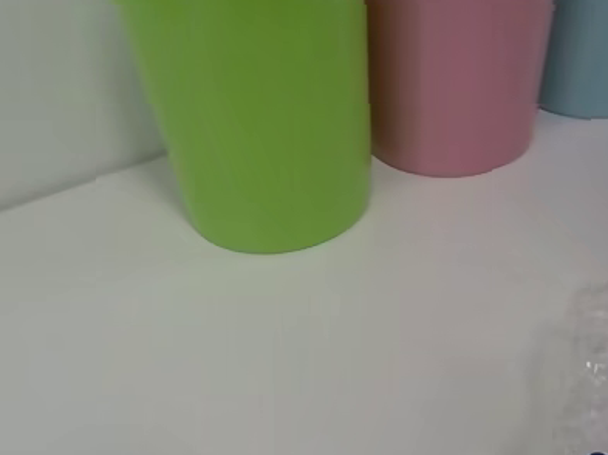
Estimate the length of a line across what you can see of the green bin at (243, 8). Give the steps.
True size ≈ 14.3 cm
Edge pixels: (135, 51), (365, 47)
Size in the image = √((365 − 135)² + (51 − 47)²) = 230 px
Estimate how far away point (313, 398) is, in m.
0.358
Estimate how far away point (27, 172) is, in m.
0.513
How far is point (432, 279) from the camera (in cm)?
42.3
